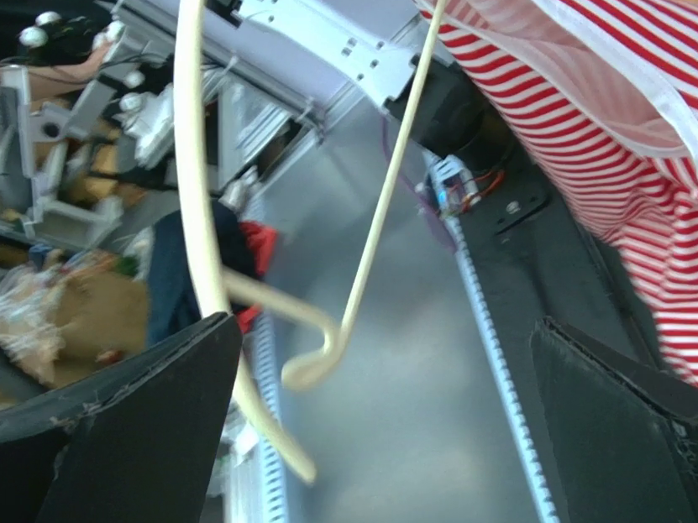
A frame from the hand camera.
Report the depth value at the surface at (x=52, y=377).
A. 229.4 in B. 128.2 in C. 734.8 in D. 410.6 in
B.
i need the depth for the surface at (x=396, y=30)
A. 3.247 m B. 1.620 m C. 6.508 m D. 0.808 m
D.
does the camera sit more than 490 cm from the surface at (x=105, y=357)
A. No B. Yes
A.
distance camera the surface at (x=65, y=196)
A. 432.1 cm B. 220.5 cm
A.
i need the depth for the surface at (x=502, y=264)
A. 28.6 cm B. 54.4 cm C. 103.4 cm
B.
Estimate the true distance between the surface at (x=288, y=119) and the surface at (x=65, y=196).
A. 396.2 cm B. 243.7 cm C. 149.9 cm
A.
